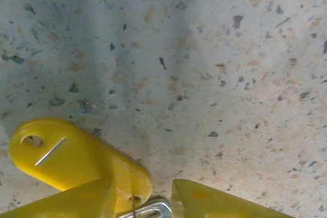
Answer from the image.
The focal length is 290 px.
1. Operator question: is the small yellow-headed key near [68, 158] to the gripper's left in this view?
yes
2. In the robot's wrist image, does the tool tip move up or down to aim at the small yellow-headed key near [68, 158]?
up
